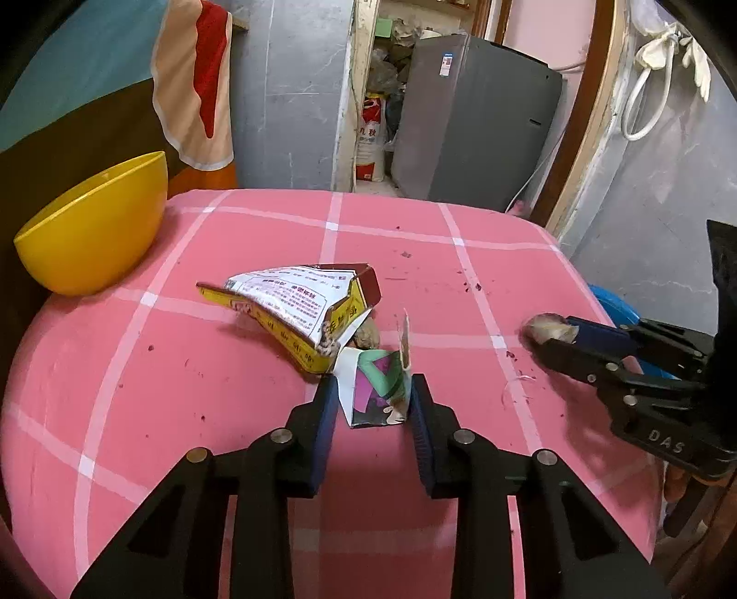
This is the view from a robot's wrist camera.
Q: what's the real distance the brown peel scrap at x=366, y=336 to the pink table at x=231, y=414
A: 7.6 centimetres.
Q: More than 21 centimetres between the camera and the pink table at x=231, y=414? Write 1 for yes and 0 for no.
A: 0
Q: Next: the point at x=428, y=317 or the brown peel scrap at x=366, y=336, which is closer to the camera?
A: The brown peel scrap at x=366, y=336.
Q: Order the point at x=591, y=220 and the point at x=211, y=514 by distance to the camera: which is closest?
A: The point at x=211, y=514.
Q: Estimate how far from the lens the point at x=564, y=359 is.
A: 12.9 centimetres.
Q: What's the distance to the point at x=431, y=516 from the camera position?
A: 8.7 centimetres.
